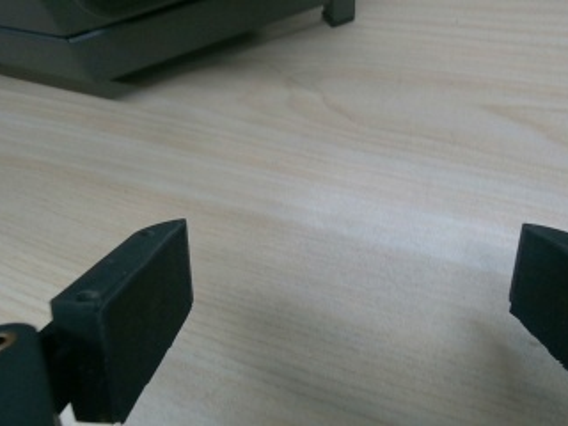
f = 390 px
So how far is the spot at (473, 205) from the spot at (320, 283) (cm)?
4.1 cm
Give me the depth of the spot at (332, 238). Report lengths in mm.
90 mm
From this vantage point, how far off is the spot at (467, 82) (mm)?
110 mm
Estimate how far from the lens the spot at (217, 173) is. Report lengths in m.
0.107 m
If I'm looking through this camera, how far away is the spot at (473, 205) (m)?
0.088 m
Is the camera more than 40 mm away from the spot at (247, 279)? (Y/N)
Y
